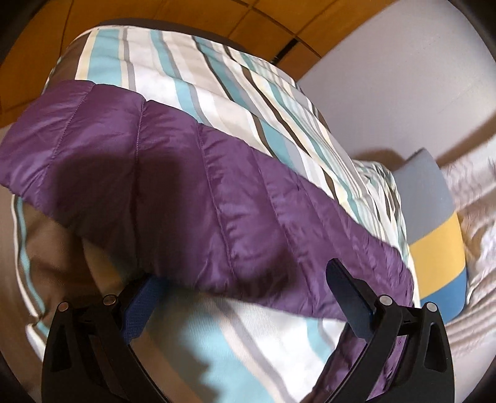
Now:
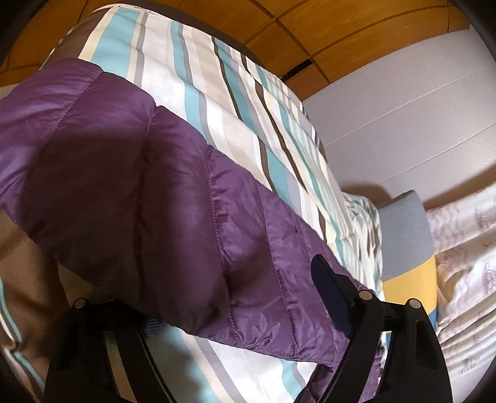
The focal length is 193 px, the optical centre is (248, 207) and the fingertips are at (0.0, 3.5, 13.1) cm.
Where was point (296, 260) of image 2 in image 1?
[302, 215]
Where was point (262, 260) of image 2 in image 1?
[263, 216]
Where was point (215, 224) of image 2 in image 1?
[210, 187]
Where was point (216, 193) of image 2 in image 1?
[210, 161]
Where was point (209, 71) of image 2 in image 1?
[195, 65]
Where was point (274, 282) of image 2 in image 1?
[278, 236]
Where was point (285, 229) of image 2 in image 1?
[285, 186]
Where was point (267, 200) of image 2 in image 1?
[263, 162]
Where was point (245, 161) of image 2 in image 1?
[241, 133]
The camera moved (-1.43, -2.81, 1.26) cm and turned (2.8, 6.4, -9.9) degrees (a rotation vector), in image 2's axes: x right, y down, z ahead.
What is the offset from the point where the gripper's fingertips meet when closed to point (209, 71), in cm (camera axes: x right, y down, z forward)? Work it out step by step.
In image 1: (195, 65)
Lens distortion: too large to triangulate
Depth ≈ 22.1 cm
Right of the camera ≈ -5.6 cm
Down from the camera ≈ -19.6 cm
From the fingertips = (right, down, depth) − fingertips = (-5.6, -19.6, 22.1) − (0.0, 3.5, 13.1) = (-5.6, -23.1, 9.0) cm
Between the fingers? no
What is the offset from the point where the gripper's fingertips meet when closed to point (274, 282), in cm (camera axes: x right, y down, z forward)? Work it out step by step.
In image 1: (278, 236)
Lens distortion: too large to triangulate
Depth ≈ 13.7 cm
Right of the camera ≈ 1.9 cm
Down from the camera ≈ 5.7 cm
From the fingertips = (right, down, depth) − fingertips = (1.9, 5.7, 13.7) − (0.0, 3.5, 13.1) = (1.9, 2.2, 0.6) cm
Between the fingers? no
